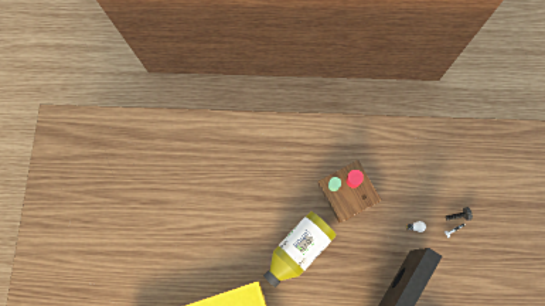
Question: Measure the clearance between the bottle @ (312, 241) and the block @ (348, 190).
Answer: 24 millimetres

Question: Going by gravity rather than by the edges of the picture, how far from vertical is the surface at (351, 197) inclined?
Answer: 90 deg

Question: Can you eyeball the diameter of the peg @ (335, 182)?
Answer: 21 millimetres

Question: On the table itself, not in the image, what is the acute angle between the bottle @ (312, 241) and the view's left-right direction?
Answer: 46 deg

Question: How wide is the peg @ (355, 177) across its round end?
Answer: 27 millimetres

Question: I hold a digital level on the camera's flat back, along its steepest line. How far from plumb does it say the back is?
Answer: 76 deg

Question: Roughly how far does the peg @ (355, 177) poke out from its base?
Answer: 33 millimetres

